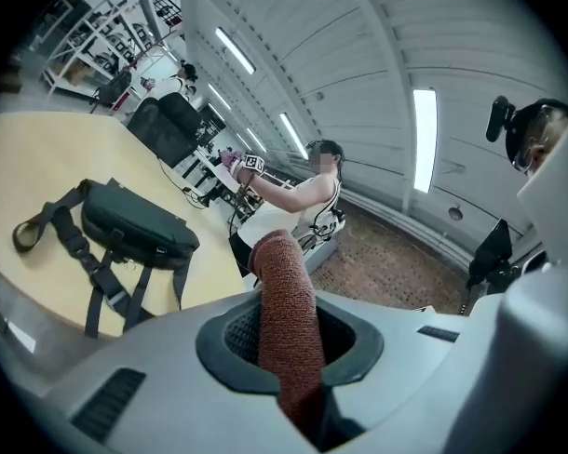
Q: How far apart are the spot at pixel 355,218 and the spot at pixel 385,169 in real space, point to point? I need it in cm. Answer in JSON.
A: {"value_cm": 122}
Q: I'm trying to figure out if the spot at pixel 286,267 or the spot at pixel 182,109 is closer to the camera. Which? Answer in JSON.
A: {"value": "spot at pixel 286,267"}
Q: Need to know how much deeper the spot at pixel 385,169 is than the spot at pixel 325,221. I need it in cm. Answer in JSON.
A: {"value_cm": 122}
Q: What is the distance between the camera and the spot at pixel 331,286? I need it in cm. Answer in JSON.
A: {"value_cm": 241}
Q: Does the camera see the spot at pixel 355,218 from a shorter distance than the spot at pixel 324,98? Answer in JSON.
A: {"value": false}
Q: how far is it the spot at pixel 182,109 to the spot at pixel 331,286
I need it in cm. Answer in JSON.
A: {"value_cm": 302}
